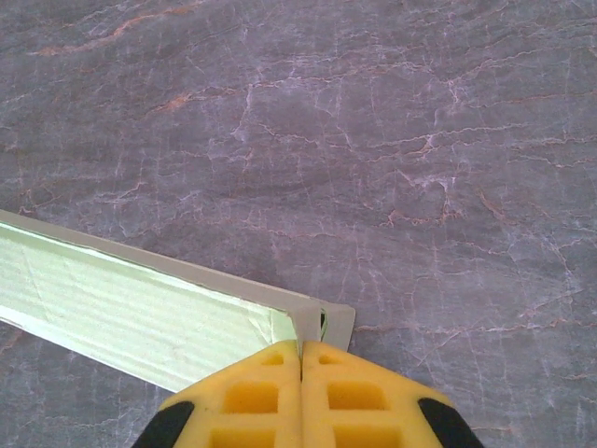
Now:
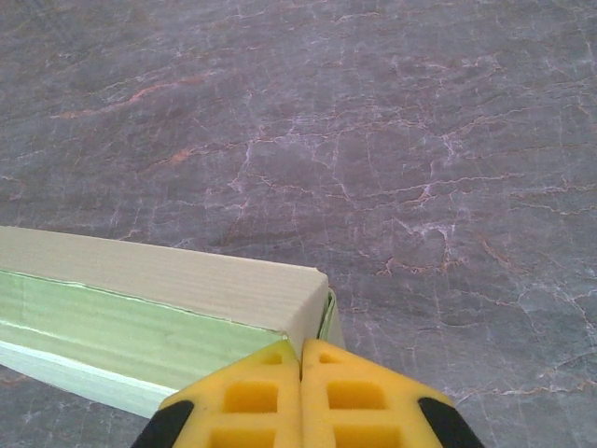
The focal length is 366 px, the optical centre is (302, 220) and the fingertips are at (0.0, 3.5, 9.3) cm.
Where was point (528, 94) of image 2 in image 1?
[539, 33]
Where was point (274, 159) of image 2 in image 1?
[276, 106]
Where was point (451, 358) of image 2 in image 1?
[445, 302]
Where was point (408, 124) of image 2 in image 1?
[413, 67]
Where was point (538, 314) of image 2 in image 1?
[525, 262]
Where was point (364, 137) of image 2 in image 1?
[367, 82]
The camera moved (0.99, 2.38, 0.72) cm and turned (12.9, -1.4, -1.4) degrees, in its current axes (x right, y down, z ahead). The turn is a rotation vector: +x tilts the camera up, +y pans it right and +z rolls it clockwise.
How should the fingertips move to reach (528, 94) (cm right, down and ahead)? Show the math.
Match in image 1: (539, 33)
Lens distortion: small
With the camera's turn undone = (539, 33) rotated by (-12.9, 1.4, 1.4) degrees = (535, 131)
Parallax in y = 131 − 94 = 37 px
Pixels from centre = 131 − 220 = -89 px
Depth = (focal length × move down − pixels from centre × move ahead) ÷ parallax = (366 × 2.38 − (-89) × 0.72) ÷ 37 = (871.08 − (-64.08)) ÷ 37 = 935.16 ÷ 37 = 25.3 cm
Right of the camera ≈ 15.8 cm
Down from the camera ≈ -8.8 cm
From the fingertips = (right, down, depth) − fingertips = (15.8, -8.8, 25.3) − (0.0, 3.5, 9.3) = (15.8, -12.3, 16.0) cm
If I closed now, would that point be between the fingertips? no
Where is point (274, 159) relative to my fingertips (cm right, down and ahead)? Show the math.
Match in image 1: (276, 106)
Lens distortion: small
With the camera's turn undone = (276, 106) rotated by (-12.9, 1.4, 1.4) degrees = (288, 191)
Parallax in y = 191 − 159 = 32 px
Pixels from centre = 191 − 220 = -29 px
Depth = (focal length × move down − pixels from centre × move ahead) ÷ parallax = (366 × 2.38 − (-29) × 0.72) ÷ 32 = (871.08 − (-20.88)) ÷ 32 = 891.96 ÷ 32 = 27.9 cm
Right of the camera = (x − centre x) × depth ÷ focal length = (274 − 302) × 27.9 ÷ 366 = -2.1 cm
Down from the camera = (y − centre y) × depth ÷ focal length = (159 − 220) × 27.9 ÷ 366 = -4.6 cm
From the fingertips = (right, down, depth) − fingertips = (-2.1, -4.6, 27.9) − (0.0, 3.5, 9.3) = (-2.1, -8.1, 18.6) cm
If I closed now, would that point be between the fingertips? no
